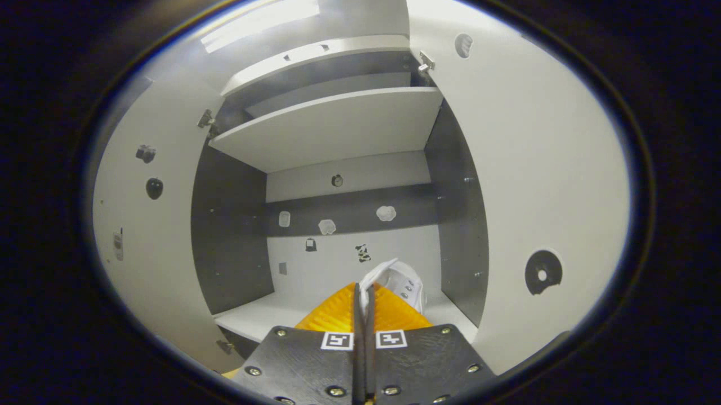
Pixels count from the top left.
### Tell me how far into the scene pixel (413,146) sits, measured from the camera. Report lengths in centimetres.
Approximately 43.1 centimetres

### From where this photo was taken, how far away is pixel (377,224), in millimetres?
Approximately 433 millimetres

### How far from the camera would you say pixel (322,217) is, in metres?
Approximately 0.460 metres

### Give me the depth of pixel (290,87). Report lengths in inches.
Approximately 13.0 inches

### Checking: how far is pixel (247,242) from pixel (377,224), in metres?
Approximately 0.342 metres

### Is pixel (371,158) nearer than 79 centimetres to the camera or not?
Yes

